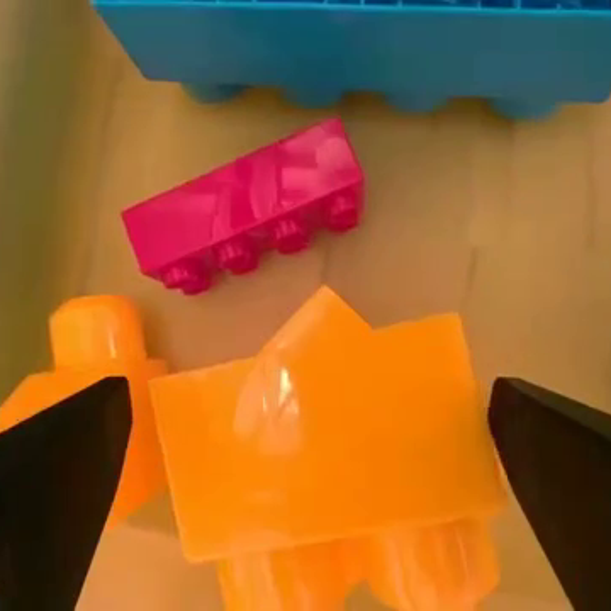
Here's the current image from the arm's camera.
> To swap the long blue block seen at (381, 41) and the red block seen at (248, 202), which way should someone at the camera slide the long blue block seen at (381, 41), right or left?
left
> Sorting the orange block seen at (313, 423) and the red block seen at (248, 202) by pixel row counted from the top, largest first, which ends up first in the list: the orange block seen at (313, 423) or the red block seen at (248, 202)?
the orange block
> If some code reports x(the red block seen at (248, 202)) > x(the long blue block seen at (381, 41)) for this photo, which way across the image, right or left, does its x-axis run?
left
